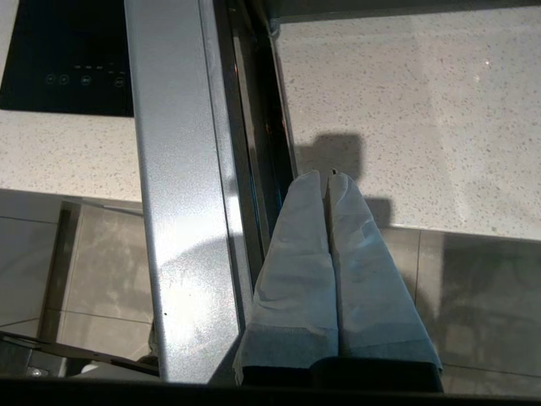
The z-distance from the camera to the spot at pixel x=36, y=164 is 46 centimeters.
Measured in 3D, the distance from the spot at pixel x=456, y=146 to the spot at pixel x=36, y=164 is 50 centimeters.
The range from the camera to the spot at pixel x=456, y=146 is 37 centimeters.
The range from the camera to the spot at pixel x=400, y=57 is 40 centimeters.
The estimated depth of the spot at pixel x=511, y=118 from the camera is 37 centimeters.
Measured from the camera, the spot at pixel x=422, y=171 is 38 centimeters away.
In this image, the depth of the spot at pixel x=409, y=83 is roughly 39 centimeters.
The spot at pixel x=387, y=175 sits 38 centimeters from the camera.
